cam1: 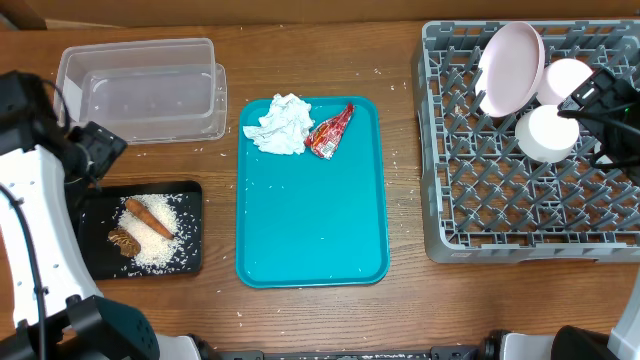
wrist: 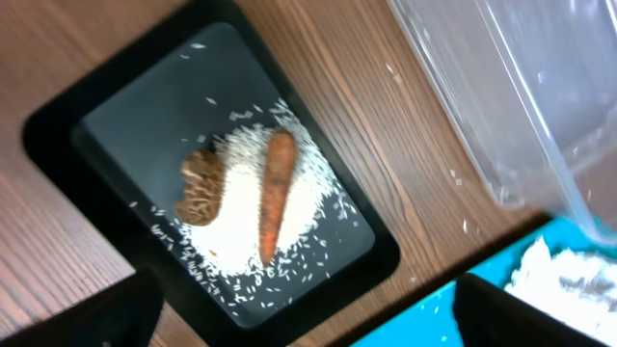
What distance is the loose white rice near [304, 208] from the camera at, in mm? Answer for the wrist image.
Maybe 293 millimeters.
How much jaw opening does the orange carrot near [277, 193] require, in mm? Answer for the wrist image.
roughly 21 millimeters
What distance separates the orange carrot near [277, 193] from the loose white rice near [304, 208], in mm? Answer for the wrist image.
Straight line: 40 millimeters.
